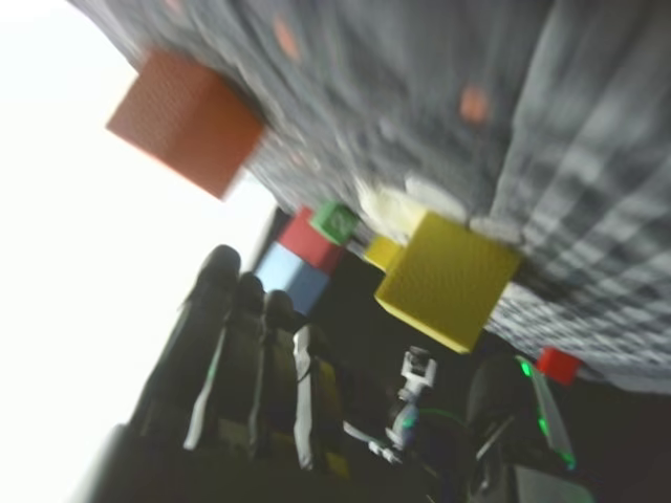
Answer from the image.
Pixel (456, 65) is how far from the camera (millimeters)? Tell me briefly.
By my estimate, pixel (456, 65) is 73 mm from the camera.
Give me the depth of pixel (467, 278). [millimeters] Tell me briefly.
From the lens, pixel (467, 278) is about 170 mm away.
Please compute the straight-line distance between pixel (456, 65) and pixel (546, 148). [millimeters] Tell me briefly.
As the crow flies, pixel (456, 65) to pixel (546, 148) is 28 mm.
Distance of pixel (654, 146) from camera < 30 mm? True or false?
False.
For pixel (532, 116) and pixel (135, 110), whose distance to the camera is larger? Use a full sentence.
Between pixel (532, 116) and pixel (135, 110), the object deeper in the scene is pixel (135, 110).
